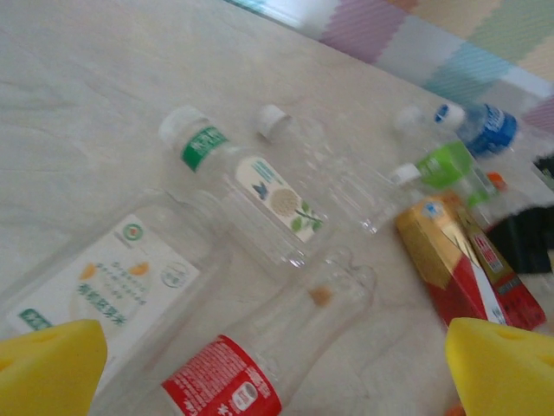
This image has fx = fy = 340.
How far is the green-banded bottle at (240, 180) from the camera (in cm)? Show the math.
Actual size ≈ 16.1 cm
Edge pixels: (175, 109), (310, 256)
Size in pixels = √((310 - 175)² + (256 - 109)²) = 200 px
Depth = focal length × actual size / size in pixels = 340 × 16.1 / 200 = 27.4 cm
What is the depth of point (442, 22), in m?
0.43
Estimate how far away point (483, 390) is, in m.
0.08
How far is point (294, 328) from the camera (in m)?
0.28
